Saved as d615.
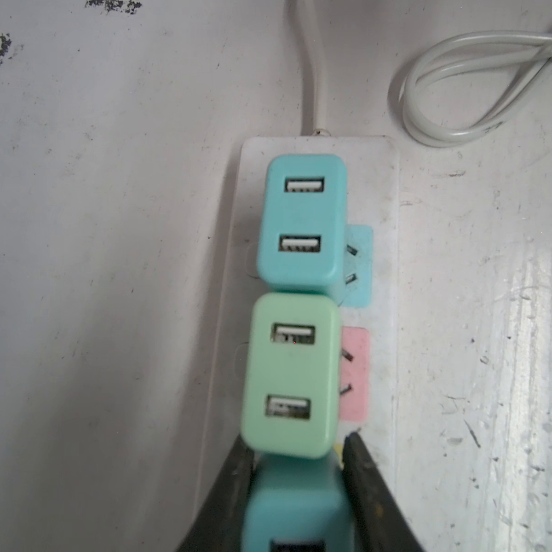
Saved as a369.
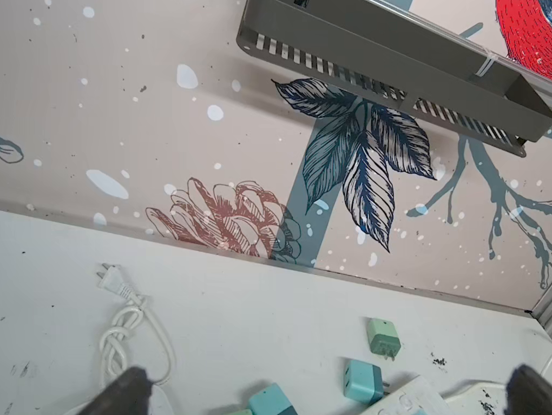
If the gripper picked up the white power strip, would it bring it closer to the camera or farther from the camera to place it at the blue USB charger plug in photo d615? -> closer
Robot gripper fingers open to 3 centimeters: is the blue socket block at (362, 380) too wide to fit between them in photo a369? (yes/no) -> yes
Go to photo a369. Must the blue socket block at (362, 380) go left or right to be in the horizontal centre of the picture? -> left
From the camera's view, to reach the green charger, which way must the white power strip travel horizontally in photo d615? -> left
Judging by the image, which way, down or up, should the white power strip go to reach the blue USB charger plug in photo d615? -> down
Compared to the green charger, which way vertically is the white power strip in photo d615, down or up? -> up
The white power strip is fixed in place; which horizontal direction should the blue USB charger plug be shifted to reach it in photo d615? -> right
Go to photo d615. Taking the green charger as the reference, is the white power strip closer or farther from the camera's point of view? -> farther
